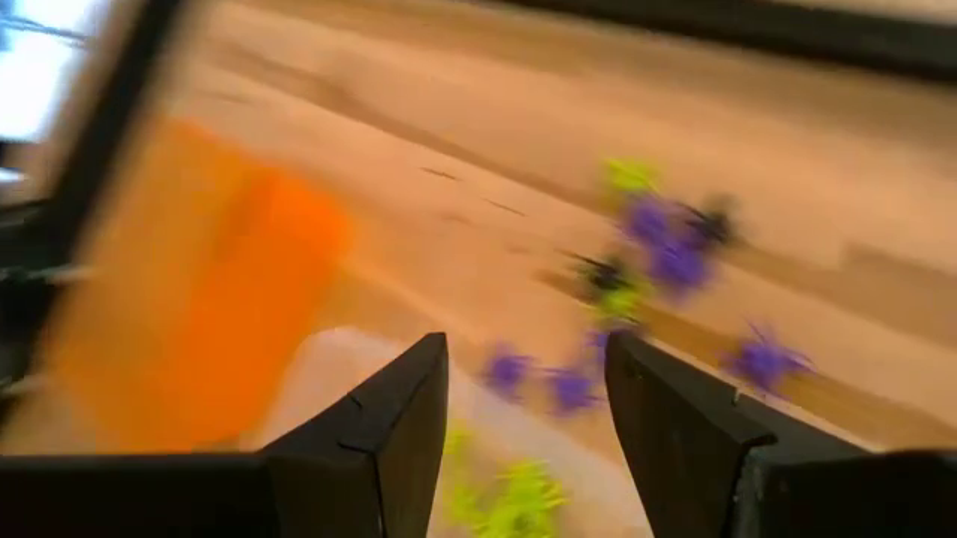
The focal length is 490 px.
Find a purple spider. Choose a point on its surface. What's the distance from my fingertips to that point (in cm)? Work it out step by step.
Where the fingertips would meet: pixel (534, 351), depth ≈ 10.9 cm
Purple spider: pixel (763, 360), depth ≈ 20.4 cm
Forward = object depth - fingertip depth = 20.4 - 10.9 = 9.5 cm
Right of the fingertips ≈ 10.6 cm
Down from the fingertips ≈ 2.0 cm
Distance = √(forward² + right² + down²) = √(9.5² + 10.6² + 2.0²) = 14.4 cm
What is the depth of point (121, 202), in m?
0.418
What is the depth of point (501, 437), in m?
0.245
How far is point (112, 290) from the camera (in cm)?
40.1
